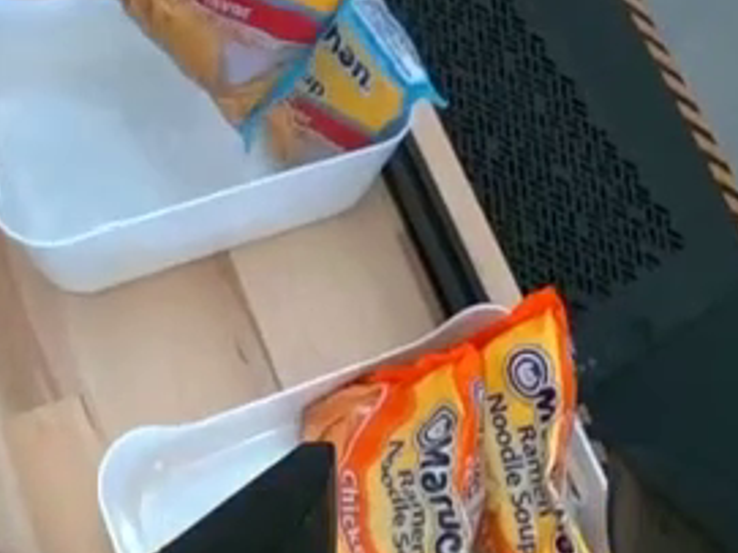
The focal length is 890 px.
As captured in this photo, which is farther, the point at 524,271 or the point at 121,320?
the point at 524,271

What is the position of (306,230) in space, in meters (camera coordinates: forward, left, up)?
(0.479, 0.034, 0.024)

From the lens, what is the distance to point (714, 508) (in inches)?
3.22

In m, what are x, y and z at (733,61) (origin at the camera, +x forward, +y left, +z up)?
(1.733, -0.717, 0.421)

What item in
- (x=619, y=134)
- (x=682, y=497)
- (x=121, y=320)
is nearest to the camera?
(x=682, y=497)

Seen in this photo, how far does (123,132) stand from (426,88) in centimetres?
17.8

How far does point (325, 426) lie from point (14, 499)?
149 millimetres

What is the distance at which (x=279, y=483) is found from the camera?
0.297 ft

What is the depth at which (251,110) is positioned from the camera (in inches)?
16.12

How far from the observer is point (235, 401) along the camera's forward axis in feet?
1.44

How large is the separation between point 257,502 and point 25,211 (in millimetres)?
402

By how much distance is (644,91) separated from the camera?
5.375 feet

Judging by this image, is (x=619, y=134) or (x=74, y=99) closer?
(x=74, y=99)

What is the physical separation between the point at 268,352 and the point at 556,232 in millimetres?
449

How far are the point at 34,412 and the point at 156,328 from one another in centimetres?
7.1

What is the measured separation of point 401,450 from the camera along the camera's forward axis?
35.8cm

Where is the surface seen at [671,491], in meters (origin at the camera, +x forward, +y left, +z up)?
(0.086, -0.030, -0.022)

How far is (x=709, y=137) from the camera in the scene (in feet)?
5.38

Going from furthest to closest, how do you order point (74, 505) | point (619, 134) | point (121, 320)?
point (619, 134)
point (121, 320)
point (74, 505)

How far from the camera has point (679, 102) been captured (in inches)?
64.76

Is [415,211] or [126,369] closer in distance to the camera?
[126,369]

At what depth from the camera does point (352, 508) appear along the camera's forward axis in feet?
1.21

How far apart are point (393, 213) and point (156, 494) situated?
19.6cm
